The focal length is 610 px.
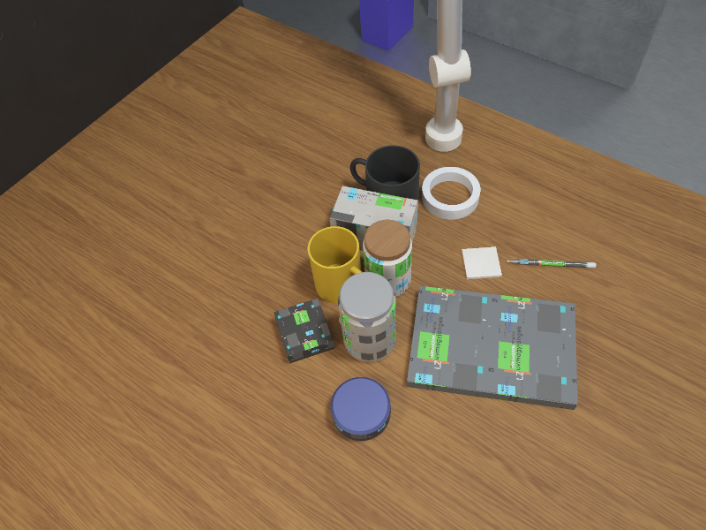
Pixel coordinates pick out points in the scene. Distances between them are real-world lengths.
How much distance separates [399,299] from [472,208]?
218 mm

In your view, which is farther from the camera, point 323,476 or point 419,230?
point 419,230

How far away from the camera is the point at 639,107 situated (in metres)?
2.21

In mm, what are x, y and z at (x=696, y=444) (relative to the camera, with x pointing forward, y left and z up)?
(835, -469, -245)

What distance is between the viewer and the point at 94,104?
1248 millimetres

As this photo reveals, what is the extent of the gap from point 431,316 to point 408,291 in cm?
7.2

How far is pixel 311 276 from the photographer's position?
40.29 inches

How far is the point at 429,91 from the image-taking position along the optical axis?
1.26 meters

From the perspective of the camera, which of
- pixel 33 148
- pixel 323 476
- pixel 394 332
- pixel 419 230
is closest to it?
pixel 323 476

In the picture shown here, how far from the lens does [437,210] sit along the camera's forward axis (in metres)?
1.06

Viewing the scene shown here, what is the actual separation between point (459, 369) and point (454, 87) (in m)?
0.48

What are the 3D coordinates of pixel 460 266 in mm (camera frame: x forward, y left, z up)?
(1017, -178, -2)

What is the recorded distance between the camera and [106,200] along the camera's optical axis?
45.04 inches

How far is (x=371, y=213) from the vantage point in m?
0.99

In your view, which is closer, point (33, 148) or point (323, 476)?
point (323, 476)

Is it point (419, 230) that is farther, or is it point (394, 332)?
point (419, 230)

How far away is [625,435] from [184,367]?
651mm

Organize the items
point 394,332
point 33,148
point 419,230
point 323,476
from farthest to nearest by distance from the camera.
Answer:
point 33,148, point 419,230, point 394,332, point 323,476

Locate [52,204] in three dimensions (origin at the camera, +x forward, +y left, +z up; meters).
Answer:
(1.147, 0.563, 0.113)

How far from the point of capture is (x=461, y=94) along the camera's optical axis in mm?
2302

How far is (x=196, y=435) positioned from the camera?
2.904 ft

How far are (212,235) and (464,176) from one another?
1.513 feet

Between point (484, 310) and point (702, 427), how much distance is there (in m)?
0.34
